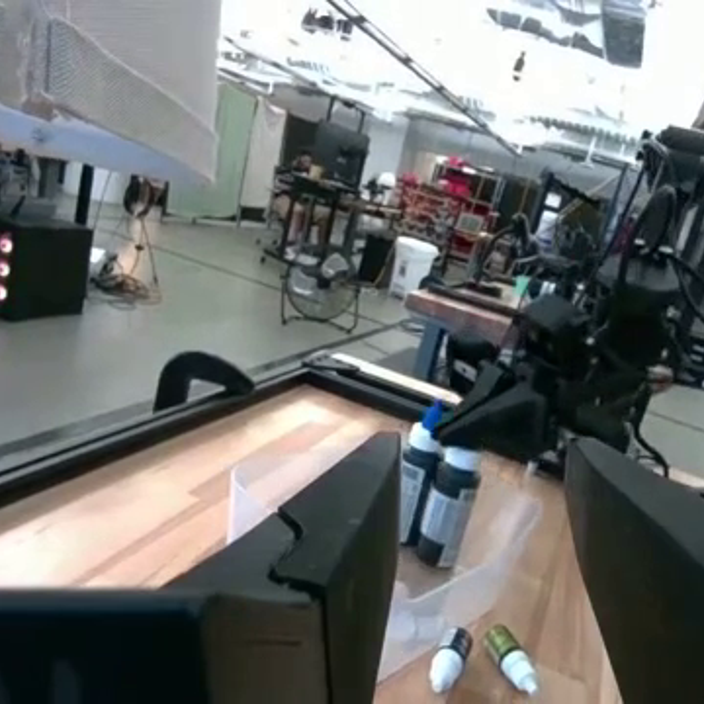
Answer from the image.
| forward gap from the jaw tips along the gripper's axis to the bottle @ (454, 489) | 34 cm |
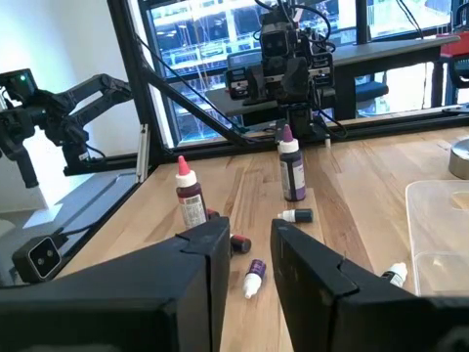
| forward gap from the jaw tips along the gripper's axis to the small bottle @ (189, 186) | 30 cm |
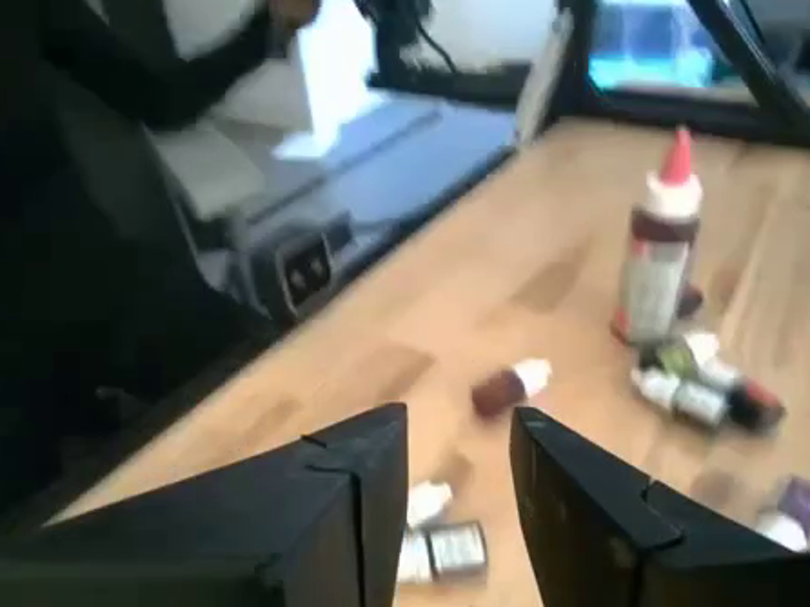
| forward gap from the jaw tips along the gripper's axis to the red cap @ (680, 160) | 20 cm |
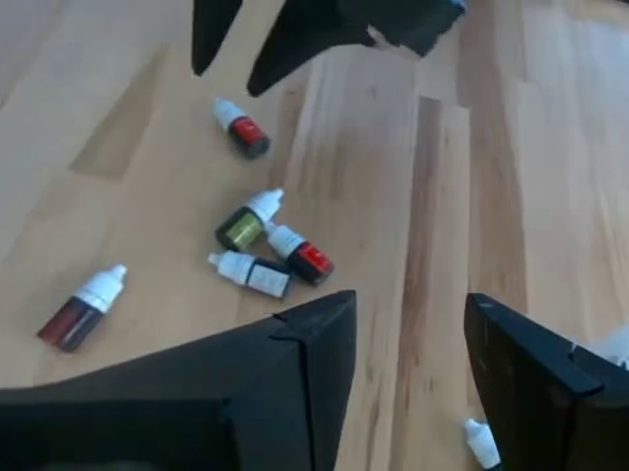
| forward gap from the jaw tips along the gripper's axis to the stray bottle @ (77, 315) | 8 cm |
